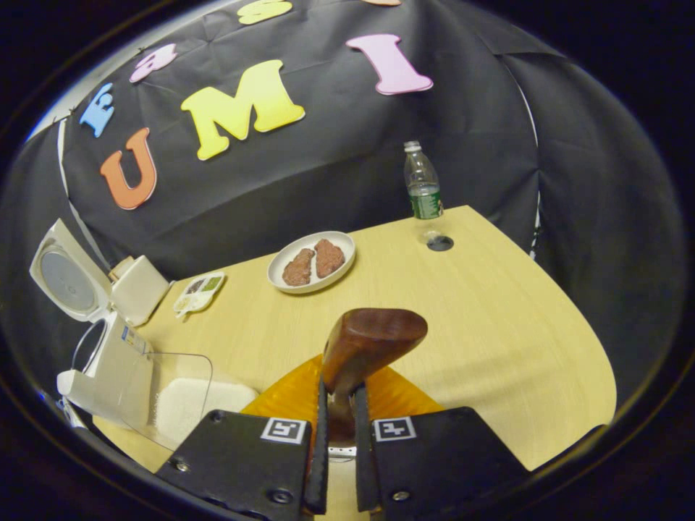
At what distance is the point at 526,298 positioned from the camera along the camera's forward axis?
260mm

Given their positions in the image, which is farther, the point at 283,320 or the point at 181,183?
the point at 181,183

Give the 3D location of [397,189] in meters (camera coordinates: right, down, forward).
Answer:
(0.148, -0.234, 0.647)

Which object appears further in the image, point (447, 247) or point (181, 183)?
point (181, 183)

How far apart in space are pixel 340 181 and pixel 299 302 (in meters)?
0.410

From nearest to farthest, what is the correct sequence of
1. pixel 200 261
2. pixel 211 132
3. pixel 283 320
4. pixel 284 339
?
pixel 284 339 < pixel 283 320 < pixel 211 132 < pixel 200 261

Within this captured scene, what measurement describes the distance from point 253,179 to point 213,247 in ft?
0.989

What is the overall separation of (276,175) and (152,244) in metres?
0.589

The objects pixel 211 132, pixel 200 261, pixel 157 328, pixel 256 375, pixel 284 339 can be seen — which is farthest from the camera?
pixel 200 261

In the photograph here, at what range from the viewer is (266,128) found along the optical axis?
0.548 meters

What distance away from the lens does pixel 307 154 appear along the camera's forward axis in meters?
0.590

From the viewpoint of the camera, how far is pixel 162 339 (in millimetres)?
426

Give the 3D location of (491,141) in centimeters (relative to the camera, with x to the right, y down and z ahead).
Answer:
(47.5, -44.1, 55.4)

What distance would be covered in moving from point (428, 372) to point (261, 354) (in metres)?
0.251

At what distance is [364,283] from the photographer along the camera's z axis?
1.338 ft

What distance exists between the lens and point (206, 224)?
26.28 inches

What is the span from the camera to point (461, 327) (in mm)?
268

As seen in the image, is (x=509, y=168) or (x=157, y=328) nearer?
(x=157, y=328)

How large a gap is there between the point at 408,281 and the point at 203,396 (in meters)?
0.393

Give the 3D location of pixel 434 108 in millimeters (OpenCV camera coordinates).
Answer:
(265, -513, 514)

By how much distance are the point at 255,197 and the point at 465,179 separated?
0.649 m

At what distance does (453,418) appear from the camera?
0.201 feet

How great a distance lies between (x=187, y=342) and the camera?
39.3 centimetres
